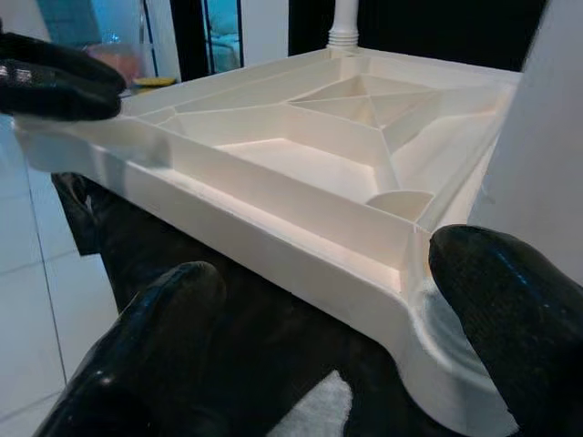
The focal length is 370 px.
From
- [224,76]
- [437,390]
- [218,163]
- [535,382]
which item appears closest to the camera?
[535,382]

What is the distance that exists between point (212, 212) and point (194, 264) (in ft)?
0.340

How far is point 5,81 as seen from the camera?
0.179m

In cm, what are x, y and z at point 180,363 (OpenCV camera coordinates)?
(-2.2, 2.9, 7.2)

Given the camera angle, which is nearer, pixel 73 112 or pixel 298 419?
pixel 298 419

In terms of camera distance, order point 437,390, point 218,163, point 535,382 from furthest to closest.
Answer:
point 218,163 → point 437,390 → point 535,382

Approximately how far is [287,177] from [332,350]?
81 millimetres

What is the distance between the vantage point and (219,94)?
326mm

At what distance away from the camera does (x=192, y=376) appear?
75mm

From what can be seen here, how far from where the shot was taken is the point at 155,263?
0.661ft

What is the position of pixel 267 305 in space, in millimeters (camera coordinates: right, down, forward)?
(-12, 45, 180)

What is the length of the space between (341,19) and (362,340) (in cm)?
48.2

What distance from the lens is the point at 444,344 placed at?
0.378ft

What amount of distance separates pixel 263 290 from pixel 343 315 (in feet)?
0.154

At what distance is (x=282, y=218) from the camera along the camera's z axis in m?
0.182

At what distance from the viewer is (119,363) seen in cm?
6.1

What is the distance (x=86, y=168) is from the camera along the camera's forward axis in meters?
0.267

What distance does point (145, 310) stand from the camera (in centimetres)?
7.0

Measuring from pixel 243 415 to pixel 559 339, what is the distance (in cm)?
11.3

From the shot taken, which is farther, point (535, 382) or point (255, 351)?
point (255, 351)

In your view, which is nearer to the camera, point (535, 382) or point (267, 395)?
point (535, 382)

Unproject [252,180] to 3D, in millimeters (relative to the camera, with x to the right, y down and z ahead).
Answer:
(-20, -17, 191)
